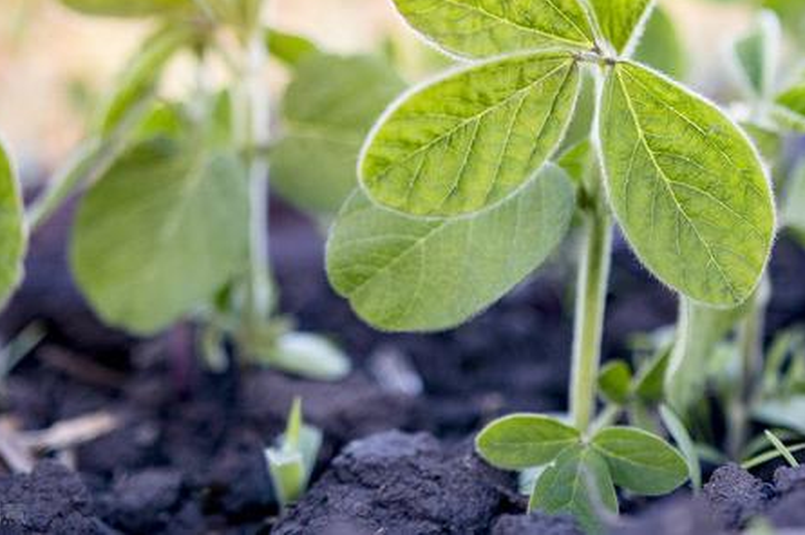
The span of the plant stem @ 255,187 along its longest direction is seven centimetres.
From one end to the other, the green leaf @ 444,255 is roughly four centimetres.
Between the plant stem @ 255,187 and the hairy stem @ 590,313, the object deeper in the scene is the plant stem.
Out of the green leaf @ 444,255 and the out-of-focus plant @ 203,143, closest to the camera is the green leaf.
